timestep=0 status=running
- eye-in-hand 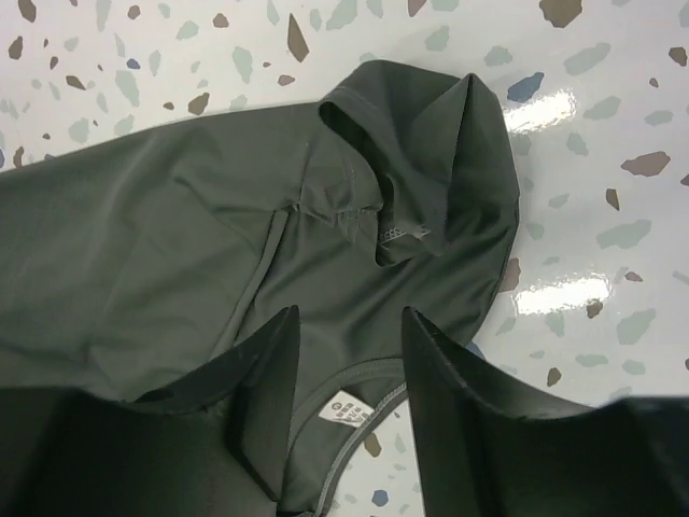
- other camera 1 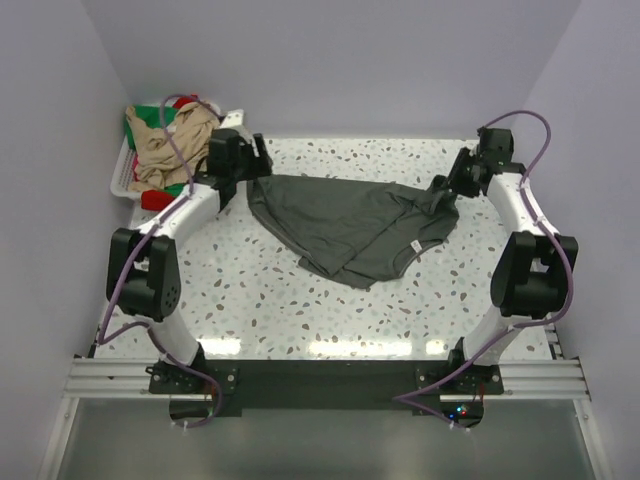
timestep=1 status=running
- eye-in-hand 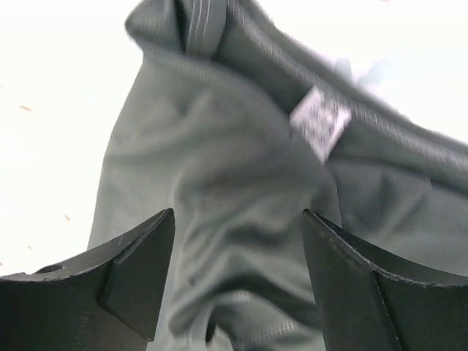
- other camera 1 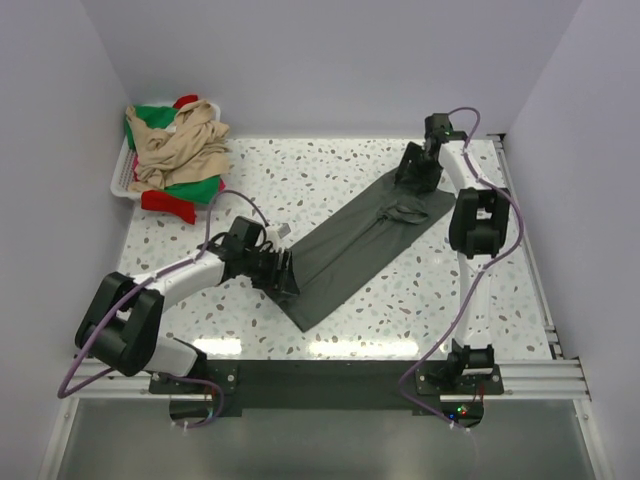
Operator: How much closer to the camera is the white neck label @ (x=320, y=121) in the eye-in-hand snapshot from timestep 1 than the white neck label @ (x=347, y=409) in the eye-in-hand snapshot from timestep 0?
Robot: 17.0 cm
